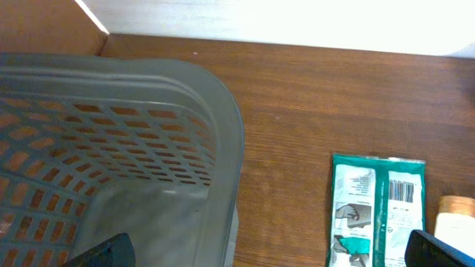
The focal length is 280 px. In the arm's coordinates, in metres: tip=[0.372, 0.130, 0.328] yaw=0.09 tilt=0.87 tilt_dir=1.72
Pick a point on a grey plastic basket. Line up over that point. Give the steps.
Grey plastic basket: pixel (120, 128)
Going straight down, the gripper lands at: (285, 264)
Offset right in the picture: about -0.155 m
Offset up in the picture: about 0.115 m
Picture right, in the arm's axes = (cos(yaw), sin(yaw)) = (cos(0.09), sin(0.09)) = (0.996, 0.090)
Picture up, in the arm's axes = (-sin(yaw), cos(yaw)) = (-0.090, 0.996)
Move = offset right * picture right + offset up * picture up = -0.155 * (0.996, 0.090) + 0.115 * (-0.090, 0.996) = (-0.165, 0.101) m
Target = tip + move = (0.372, 0.130) + (-0.165, 0.101) = (0.207, 0.231) m
Length of the move = sqrt((-0.165)^2 + 0.101^2) = 0.193 m
Lined up to begin with (within 0.02 m)? 0.193 >= 0.02, so no
